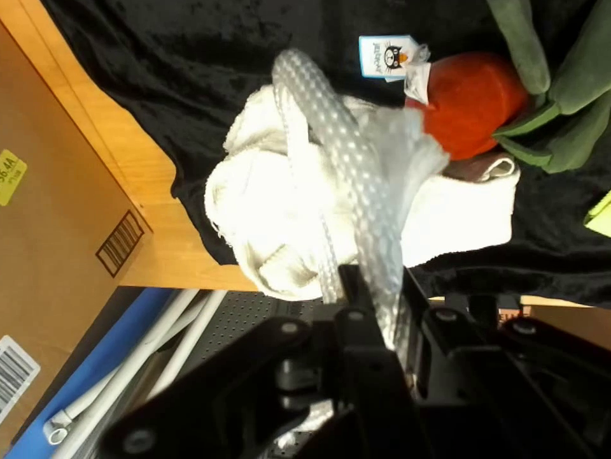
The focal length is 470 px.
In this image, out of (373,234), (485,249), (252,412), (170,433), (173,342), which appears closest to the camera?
(170,433)

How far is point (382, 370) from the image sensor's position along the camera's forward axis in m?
0.10

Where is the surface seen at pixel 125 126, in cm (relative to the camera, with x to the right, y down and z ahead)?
(-18.7, -10.6, 47.7)

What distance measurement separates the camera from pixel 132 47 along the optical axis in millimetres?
397

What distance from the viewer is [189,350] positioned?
1.09m

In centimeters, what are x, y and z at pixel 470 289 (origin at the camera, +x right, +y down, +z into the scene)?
(16.5, 6.0, 47.3)

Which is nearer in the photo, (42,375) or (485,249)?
(42,375)

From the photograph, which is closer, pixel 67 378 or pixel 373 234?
pixel 373 234

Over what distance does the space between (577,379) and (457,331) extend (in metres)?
0.03

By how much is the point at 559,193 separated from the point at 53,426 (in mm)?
1149

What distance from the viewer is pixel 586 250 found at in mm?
444

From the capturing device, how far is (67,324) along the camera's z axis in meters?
0.44

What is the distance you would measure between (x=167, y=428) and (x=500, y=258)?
43.6cm

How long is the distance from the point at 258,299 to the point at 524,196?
88.9cm

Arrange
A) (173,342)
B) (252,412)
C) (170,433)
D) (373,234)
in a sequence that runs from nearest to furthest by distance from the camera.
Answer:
(170,433)
(252,412)
(373,234)
(173,342)

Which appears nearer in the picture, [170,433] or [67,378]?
[170,433]

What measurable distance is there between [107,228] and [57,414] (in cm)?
80.8

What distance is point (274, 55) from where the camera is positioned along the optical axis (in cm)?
38.4

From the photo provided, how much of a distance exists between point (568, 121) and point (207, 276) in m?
0.44

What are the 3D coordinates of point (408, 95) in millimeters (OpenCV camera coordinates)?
(72, -93, 328)

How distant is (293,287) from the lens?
40.8 centimetres

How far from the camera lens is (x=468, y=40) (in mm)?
344

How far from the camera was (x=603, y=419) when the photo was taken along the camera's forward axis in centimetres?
10.7
